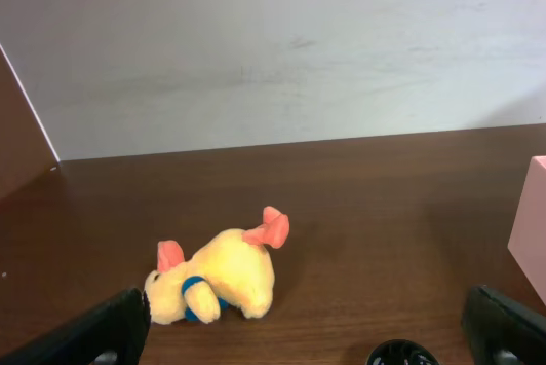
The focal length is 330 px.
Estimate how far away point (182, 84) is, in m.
0.580
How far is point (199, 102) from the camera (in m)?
0.594
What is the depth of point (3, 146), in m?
0.560
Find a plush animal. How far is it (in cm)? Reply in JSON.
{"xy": [226, 277], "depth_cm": 28.3}
